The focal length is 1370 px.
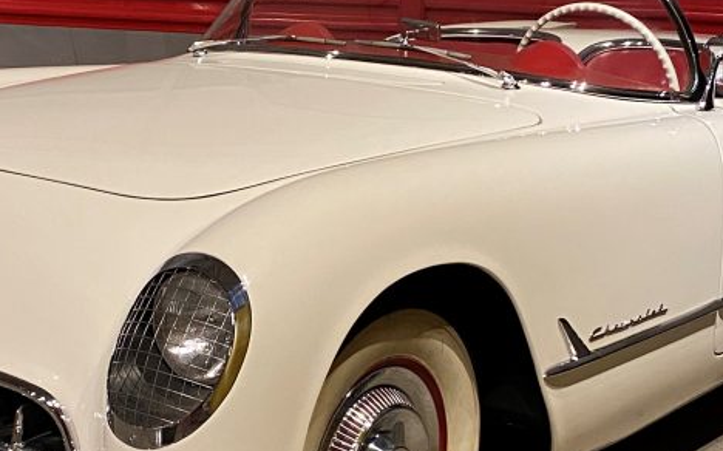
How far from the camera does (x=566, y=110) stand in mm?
2804

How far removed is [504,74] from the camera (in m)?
2.93

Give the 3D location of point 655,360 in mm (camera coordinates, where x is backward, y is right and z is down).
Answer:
(-2706, 571, 264)

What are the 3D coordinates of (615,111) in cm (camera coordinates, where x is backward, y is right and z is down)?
(-287, 52, -23)

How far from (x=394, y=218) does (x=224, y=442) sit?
0.47m

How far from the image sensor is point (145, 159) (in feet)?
7.69

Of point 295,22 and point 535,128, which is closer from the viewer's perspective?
point 535,128

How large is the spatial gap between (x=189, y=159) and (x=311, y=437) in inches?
21.7

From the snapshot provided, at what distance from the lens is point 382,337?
2.19m

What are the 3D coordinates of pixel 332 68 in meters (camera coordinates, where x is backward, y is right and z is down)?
(-3.02, -0.06, -0.34)

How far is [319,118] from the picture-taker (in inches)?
102

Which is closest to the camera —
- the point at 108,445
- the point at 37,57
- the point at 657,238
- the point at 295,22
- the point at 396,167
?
the point at 108,445

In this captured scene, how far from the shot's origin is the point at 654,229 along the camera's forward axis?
8.74ft

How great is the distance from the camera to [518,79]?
2.93m

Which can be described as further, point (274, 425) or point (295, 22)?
point (295, 22)

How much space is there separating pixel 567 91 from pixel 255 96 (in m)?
0.66

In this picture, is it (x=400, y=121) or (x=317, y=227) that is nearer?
(x=317, y=227)

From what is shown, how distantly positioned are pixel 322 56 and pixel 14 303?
124 cm

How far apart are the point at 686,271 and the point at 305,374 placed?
108cm

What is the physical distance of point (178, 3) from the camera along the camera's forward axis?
19.8ft

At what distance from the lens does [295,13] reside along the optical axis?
3292 millimetres

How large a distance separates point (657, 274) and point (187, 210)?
3.28 feet

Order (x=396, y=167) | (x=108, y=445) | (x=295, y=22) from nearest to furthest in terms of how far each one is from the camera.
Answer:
(x=108, y=445) < (x=396, y=167) < (x=295, y=22)
